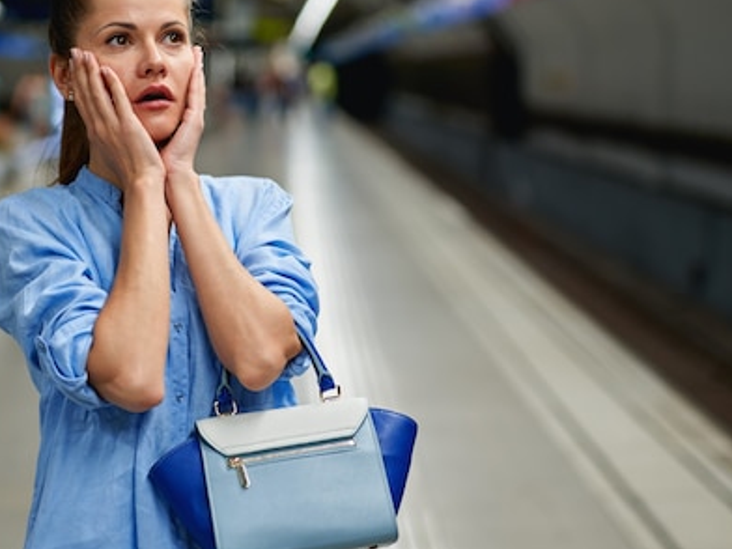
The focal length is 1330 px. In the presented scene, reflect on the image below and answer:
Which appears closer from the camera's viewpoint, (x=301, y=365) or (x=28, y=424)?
(x=301, y=365)

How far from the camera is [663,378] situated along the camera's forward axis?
339 inches

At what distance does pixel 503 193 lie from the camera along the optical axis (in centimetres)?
2294

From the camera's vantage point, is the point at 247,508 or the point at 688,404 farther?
the point at 688,404

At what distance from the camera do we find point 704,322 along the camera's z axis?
35.4ft

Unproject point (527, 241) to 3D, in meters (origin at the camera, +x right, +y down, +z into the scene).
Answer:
(2.00, -0.41, 16.56)

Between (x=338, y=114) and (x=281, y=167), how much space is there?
33.4m

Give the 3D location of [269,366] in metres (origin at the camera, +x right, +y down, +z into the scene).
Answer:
(-0.12, 0.12, 1.67)

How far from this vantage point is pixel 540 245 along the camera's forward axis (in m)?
16.2

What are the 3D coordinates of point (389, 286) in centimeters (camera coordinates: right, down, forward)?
(18, 9, 1019)

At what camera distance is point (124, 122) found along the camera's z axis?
65.8 inches

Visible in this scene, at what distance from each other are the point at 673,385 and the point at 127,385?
7.20m

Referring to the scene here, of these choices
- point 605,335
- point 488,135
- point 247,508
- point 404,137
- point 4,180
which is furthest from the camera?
point 404,137

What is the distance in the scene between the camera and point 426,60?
35.7 m

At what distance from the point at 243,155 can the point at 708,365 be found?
16.7 m

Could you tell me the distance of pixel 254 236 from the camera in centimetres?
182

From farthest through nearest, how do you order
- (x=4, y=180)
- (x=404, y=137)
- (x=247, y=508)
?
(x=404, y=137)
(x=4, y=180)
(x=247, y=508)

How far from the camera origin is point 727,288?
10763 millimetres

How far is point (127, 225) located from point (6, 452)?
4.17 metres

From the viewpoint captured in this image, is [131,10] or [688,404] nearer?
[131,10]

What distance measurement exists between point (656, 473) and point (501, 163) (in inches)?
699

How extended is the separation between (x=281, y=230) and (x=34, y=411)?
474cm

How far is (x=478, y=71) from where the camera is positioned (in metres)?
26.5
